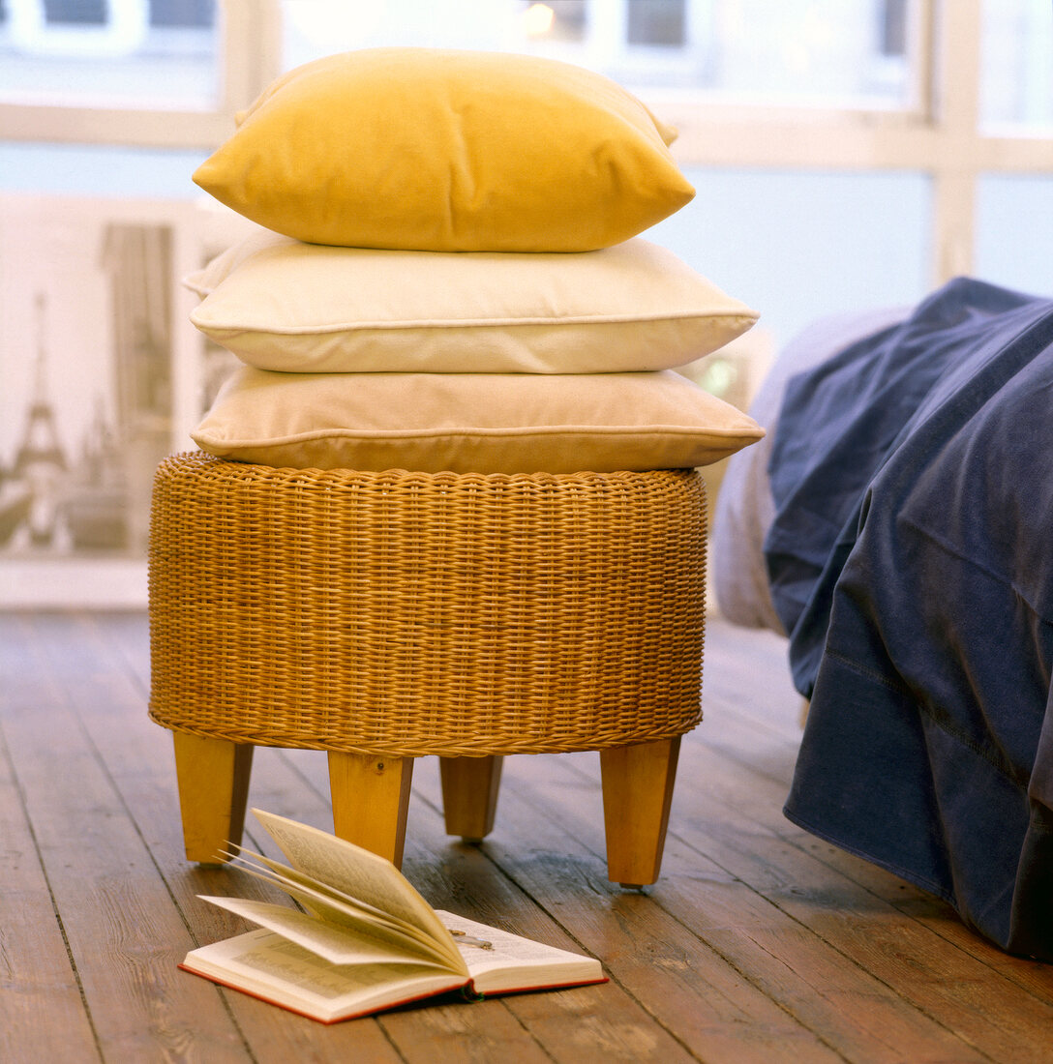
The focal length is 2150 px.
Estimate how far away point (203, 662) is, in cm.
155.8
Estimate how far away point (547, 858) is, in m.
1.724
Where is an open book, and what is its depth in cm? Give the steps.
Pixel: (365, 937)
Opposite edges: (202, 896), (605, 979)
Size in pixels = sqrt((605 - 202)**2 + (979 - 896)**2) = 411 px
Physical size ~ 27.2 cm
Depth = focal length * physical size / size in pixels = 2150 * 27.2 / 411 = 142.3 cm
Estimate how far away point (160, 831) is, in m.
1.774
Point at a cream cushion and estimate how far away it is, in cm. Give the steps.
Pixel: (462, 308)
Opposite edges: (198, 308), (756, 316)
Size in pixels = sqrt((756 - 198)**2 + (316 - 308)**2) = 558 px
Physical size ~ 40.1 cm
Depth = focal length * physical size / size in pixels = 2150 * 40.1 / 558 = 154.5 cm
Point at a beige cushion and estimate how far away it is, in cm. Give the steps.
Pixel: (472, 422)
Opposite edges: (204, 422), (763, 429)
Size in pixels = sqrt((763 - 204)**2 + (429 - 422)**2) = 559 px
Physical size ~ 40.0 cm
Depth = focal length * physical size / size in pixels = 2150 * 40.0 / 559 = 153.8 cm
